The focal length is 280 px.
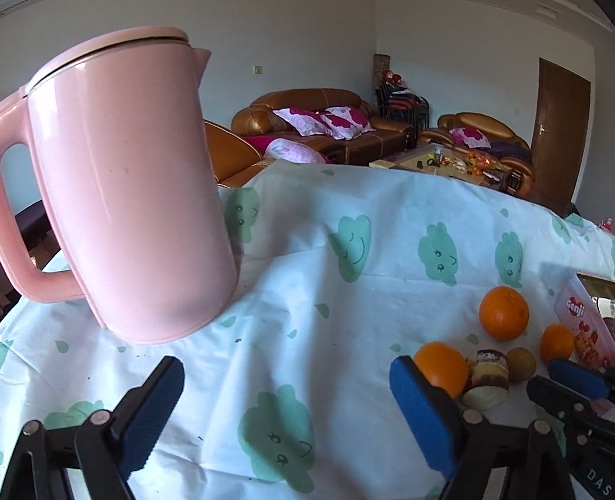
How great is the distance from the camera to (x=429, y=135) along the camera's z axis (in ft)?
10.149

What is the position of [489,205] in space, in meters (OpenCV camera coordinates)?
(0.209, -0.056, 0.267)

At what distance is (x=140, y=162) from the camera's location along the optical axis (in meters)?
0.133

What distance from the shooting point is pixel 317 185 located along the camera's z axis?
0.873 feet

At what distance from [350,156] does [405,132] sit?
144.0cm

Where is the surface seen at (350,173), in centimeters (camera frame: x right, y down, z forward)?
(4.7, -8.3, 28.8)

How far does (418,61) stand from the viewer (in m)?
3.378

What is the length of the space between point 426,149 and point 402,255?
2.158m

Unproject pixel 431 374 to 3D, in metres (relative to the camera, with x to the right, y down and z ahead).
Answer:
(0.073, 0.069, 0.137)

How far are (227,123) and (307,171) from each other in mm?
2447

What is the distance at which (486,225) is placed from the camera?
0.260 metres

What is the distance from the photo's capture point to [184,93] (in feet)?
0.467

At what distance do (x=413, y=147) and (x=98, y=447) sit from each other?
388.4cm

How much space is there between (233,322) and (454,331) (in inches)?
6.90

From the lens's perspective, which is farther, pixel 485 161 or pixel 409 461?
pixel 485 161

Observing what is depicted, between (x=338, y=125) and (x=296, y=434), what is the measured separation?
2.688m

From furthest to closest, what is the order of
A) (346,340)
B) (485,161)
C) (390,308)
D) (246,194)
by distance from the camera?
(485,161) > (246,194) > (390,308) > (346,340)

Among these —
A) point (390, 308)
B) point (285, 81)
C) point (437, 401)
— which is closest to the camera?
point (437, 401)

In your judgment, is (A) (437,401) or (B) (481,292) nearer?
(A) (437,401)

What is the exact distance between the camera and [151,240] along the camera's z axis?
156 mm

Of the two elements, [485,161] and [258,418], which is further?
[485,161]

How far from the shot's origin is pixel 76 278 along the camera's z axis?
0.504 feet

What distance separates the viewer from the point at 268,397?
0.142 meters
